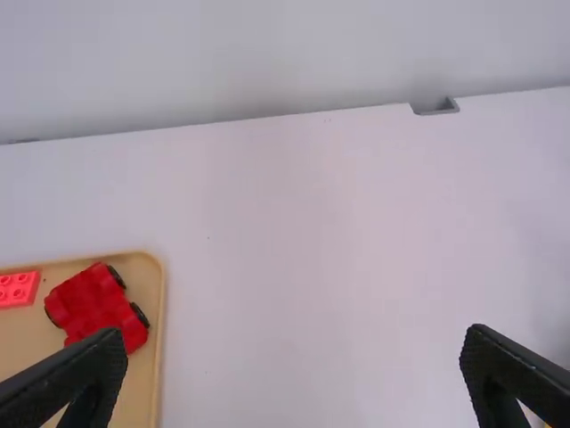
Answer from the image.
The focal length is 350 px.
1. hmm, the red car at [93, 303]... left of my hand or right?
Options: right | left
left
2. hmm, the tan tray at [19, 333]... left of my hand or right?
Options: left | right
left
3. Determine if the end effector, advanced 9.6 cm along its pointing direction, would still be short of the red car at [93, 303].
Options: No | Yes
Yes
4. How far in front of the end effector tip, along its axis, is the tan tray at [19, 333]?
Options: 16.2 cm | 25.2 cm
16.2 cm
